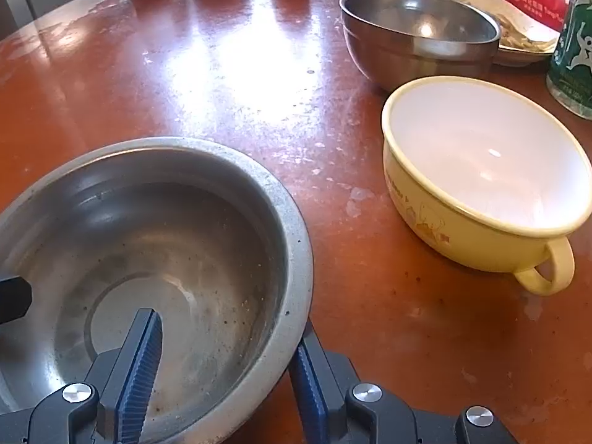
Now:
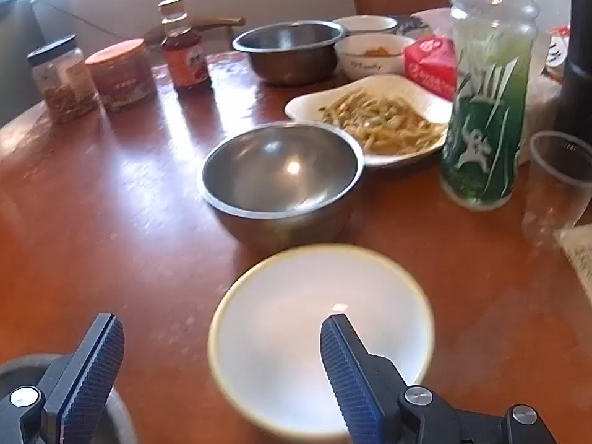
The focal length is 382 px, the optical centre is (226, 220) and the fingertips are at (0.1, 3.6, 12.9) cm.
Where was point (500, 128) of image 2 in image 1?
out of view
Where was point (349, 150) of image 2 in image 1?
[484, 20]
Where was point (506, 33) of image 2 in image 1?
out of view
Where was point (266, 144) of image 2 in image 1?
[404, 2]
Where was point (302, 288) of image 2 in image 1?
[456, 120]
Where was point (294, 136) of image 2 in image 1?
[427, 0]
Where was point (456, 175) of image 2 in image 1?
[567, 77]
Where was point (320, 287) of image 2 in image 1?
[472, 123]
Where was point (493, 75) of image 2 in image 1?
out of view
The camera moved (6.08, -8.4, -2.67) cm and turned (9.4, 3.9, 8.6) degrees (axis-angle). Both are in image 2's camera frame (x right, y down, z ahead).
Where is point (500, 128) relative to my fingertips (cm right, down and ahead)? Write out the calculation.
In image 1: out of view, so can't triangulate
Estimated depth ≈ 21.6 cm
Right of the camera ≈ 19.7 cm
Down from the camera ≈ -6.6 cm
From the fingertips = (right, down, depth) - fingertips = (19.7, -6.6, 21.6) - (0.1, 3.6, 12.9) = (19.6, -10.2, 8.7) cm
If I closed now, would that point be between the fingertips? no
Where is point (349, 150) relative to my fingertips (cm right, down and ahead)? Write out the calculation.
In image 1: (484, 20)
Lens distortion: too large to triangulate
Estimated depth ≈ 26.6 cm
Right of the camera ≈ 9.1 cm
Down from the camera ≈ -5.1 cm
From the fingertips = (right, down, depth) - fingertips = (9.1, -5.1, 26.6) - (0.1, 3.6, 12.9) = (9.0, -8.7, 13.7) cm
If I closed now, would that point be between the fingertips? no
